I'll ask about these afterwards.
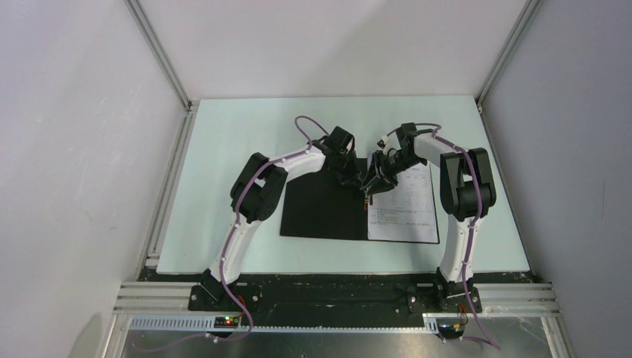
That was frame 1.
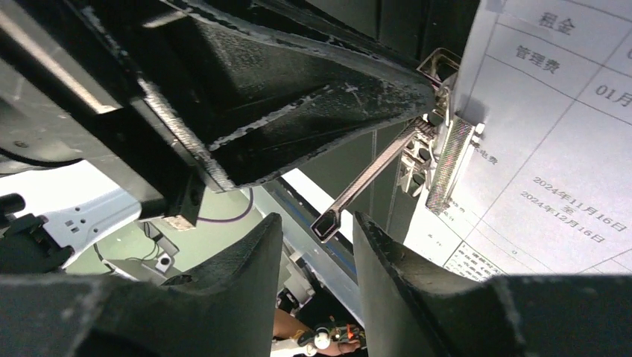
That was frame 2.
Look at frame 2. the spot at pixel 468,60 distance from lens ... 9.8cm
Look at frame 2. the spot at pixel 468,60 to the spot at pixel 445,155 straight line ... 4.5cm
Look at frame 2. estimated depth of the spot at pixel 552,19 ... 7.4cm
